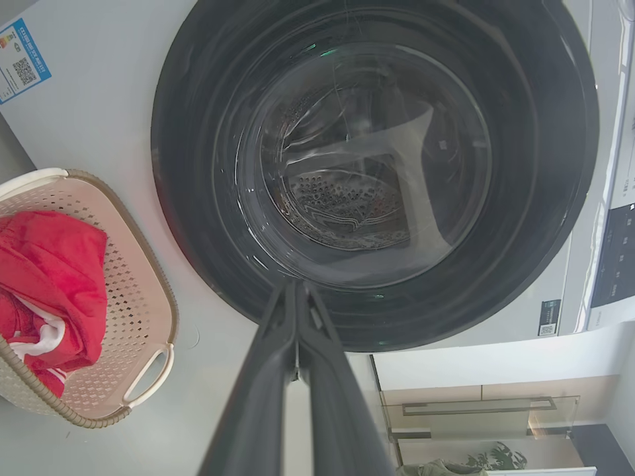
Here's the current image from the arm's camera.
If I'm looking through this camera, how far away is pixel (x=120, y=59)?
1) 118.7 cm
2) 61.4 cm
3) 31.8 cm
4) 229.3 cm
3
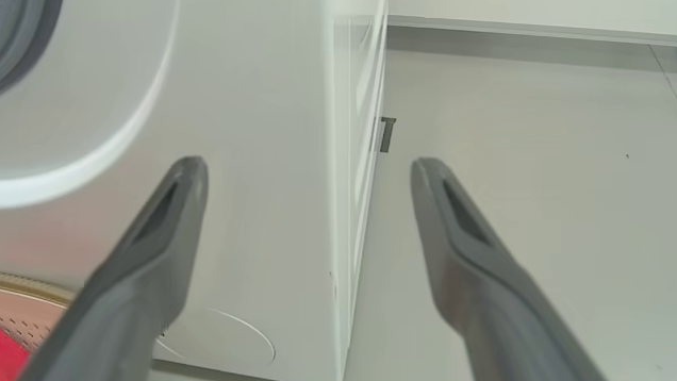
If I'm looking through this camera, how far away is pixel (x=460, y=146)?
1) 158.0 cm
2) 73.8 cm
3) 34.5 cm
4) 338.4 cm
2
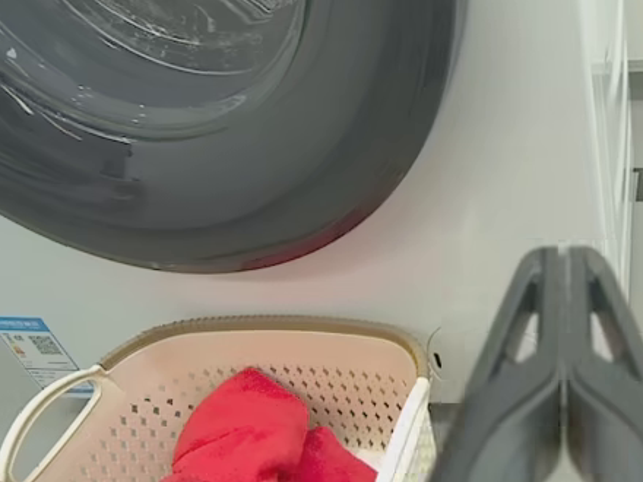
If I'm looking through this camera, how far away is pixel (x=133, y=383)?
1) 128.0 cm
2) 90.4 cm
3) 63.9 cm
3
